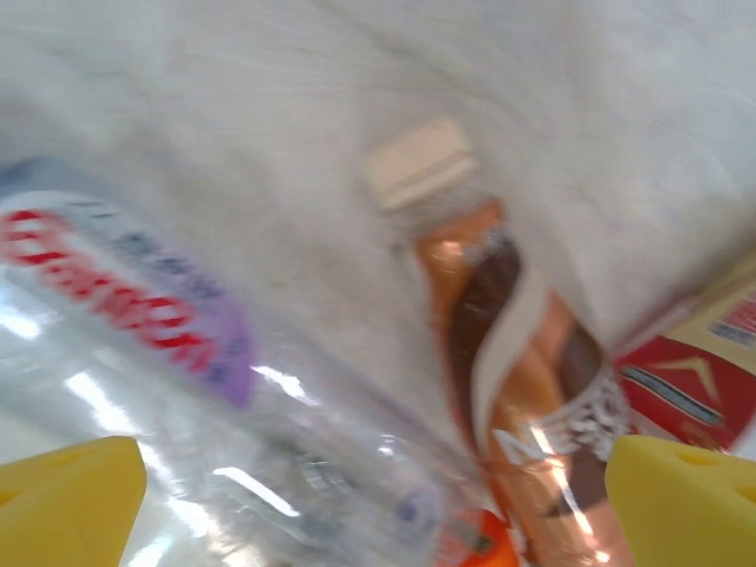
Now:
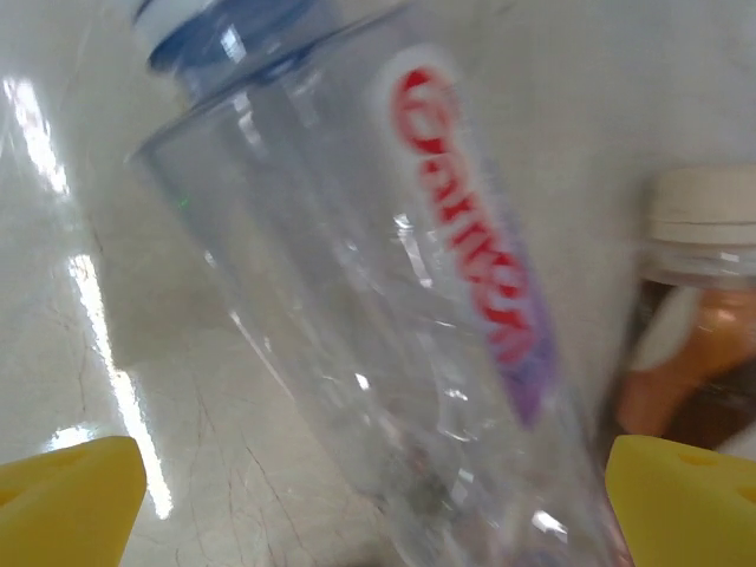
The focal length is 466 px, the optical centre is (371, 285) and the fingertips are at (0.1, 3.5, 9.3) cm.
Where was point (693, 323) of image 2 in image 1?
[425, 263]
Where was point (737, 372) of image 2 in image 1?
[475, 287]
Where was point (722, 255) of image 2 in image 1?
[425, 203]
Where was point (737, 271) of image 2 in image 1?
[441, 209]
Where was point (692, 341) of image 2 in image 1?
[436, 276]
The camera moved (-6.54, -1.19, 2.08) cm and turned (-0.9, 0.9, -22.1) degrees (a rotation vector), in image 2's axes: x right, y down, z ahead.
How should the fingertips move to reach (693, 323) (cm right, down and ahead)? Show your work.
In image 1: (425, 263)
Lens distortion: small
With the camera's turn undone = (425, 263) rotated by (0.9, -0.9, 22.1) degrees = (423, 276)
Parallax in x = 423 - 693 = -270 px
Pixels from centre = 423 - 371 = 52 px
Depth = (focal length * move right - pixels from centre * move ahead) / parallax = (466 * (-6.54) - 52 * 2.08) / (-270) = (-3047.64 - 108.16) / (-270) = -3155.8 / (-270) = 11.7 cm
Right of the camera = (x - centre x) * depth / focal length = (693 - 371) * 11.7 / 466 = 8.1 cm
Down from the camera = (y - centre y) * depth / focal length = (323 - 285) * 11.7 / 466 = 1.0 cm
From the fingertips = (right, down, depth) - fingertips = (8.1, 1.0, 11.7) - (0.1, 3.5, 9.3) = (8.0, -2.5, 2.4) cm
Between the fingers? no
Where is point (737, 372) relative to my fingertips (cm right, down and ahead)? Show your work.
In image 1: (475, 287)
Lens distortion: small
With the camera's turn undone = (475, 287) rotated by (0.9, -0.9, 22.1) degrees = (461, 317)
Parallax in x = 461 - 737 = -276 px
Pixels from centre = 461 - 371 = 90 px
Depth = (focal length * move right - pixels from centre * move ahead) / parallax = (466 * (-6.54) - 90 * 2.08) / (-276) = (-3047.64 - 187.2) / (-276) = -3234.84 / (-276) = 11.7 cm
Right of the camera = (x - centre x) * depth / focal length = (737 - 371) * 11.7 / 466 = 9.2 cm
Down from the camera = (y - centre y) * depth / focal length = (372 - 285) * 11.7 / 466 = 2.2 cm
From the fingertips = (right, down, depth) - fingertips = (9.2, 2.2, 11.7) - (0.1, 3.5, 9.3) = (9.1, -1.3, 2.4) cm
Between the fingers? no
